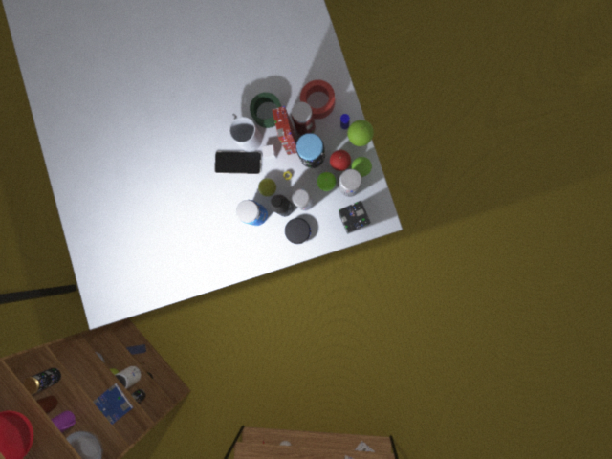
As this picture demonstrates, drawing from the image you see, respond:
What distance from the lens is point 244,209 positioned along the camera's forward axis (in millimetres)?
1104

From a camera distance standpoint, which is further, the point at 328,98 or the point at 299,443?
the point at 299,443

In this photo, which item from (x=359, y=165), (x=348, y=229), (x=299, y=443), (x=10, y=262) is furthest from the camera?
(x=10, y=262)

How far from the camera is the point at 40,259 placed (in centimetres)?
222.6

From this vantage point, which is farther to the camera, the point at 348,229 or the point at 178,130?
the point at 178,130

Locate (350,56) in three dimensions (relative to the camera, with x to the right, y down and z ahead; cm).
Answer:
(25.4, -98.5, 212.0)

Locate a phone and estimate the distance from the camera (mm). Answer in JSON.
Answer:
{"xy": [238, 163], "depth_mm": 1246}

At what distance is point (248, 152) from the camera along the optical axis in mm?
1244

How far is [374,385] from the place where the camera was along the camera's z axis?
79.18 inches

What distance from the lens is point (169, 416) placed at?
2.104 metres

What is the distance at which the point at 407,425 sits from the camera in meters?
1.985

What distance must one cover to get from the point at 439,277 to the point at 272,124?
4.250 ft

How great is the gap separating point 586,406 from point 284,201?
1983 millimetres

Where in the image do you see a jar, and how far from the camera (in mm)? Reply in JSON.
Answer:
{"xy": [350, 183], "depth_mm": 1088}

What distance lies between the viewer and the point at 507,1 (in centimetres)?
205.6

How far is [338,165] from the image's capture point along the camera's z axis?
1167 millimetres

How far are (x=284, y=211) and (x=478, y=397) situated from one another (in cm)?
159.7

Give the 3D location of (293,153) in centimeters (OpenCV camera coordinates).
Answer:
(-4.3, -25.2, 123.2)

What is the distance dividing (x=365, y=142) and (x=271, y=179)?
1.057 feet
